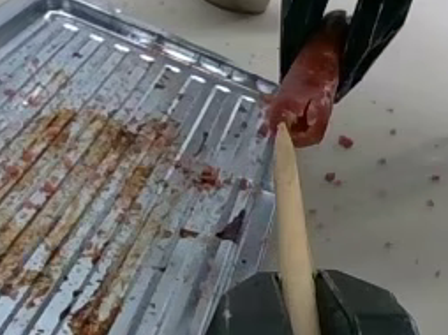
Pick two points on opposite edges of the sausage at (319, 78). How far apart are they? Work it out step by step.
Physical size ≈ 1.5 cm
Edge pixels: (290, 70), (338, 84)
Apparent size = √((338 − 290)² + (84 − 70)²) = 50 px
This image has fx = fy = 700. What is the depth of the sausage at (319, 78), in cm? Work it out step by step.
Distance from the camera = focal length × physical size ÷ apparent size = 700 × 1.5 ÷ 50 = 21.0 cm
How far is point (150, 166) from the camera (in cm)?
26.3
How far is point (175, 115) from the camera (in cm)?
29.8
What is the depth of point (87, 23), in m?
0.339
